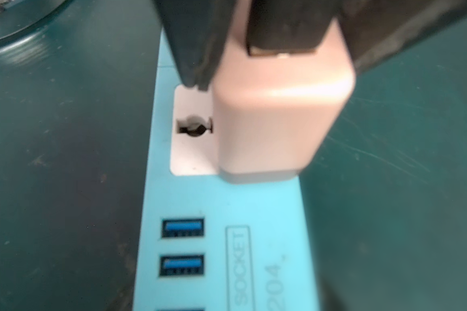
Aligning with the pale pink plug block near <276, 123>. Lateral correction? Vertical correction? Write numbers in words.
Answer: right: one centimetre, then up: six centimetres
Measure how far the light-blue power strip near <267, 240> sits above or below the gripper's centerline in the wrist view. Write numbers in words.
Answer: up: three centimetres
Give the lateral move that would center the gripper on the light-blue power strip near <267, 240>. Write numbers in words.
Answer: right: one centimetre
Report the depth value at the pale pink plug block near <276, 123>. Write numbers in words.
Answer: six centimetres
